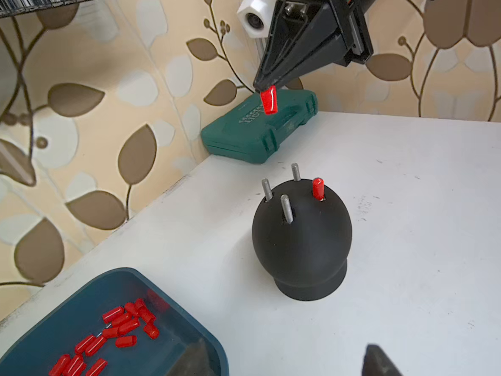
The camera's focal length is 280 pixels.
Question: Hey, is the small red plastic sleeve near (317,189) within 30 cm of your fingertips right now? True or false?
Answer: True

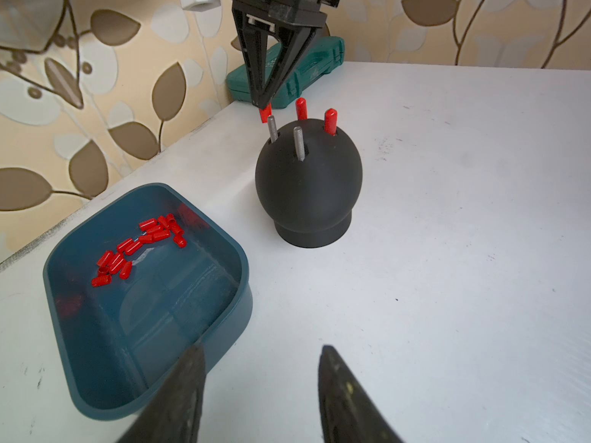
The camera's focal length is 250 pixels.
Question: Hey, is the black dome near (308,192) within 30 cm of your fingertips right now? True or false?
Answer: True

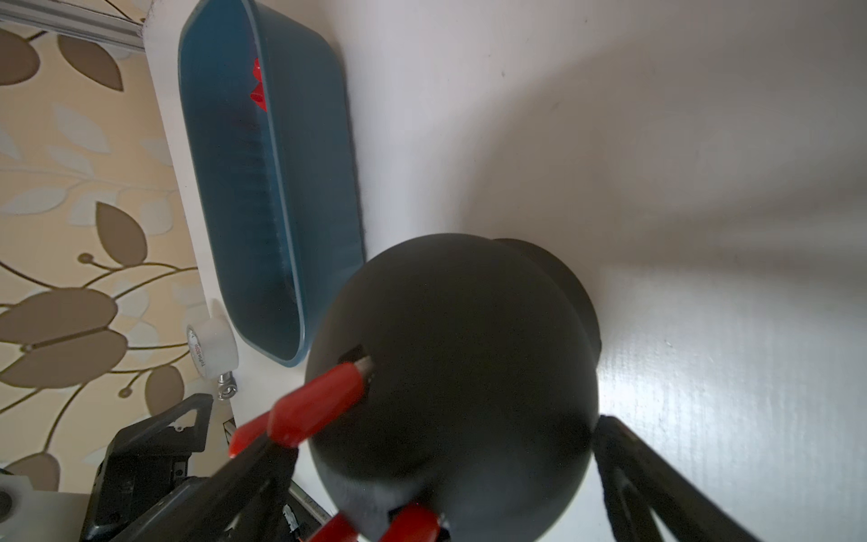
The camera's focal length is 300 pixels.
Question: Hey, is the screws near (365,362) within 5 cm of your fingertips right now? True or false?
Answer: True

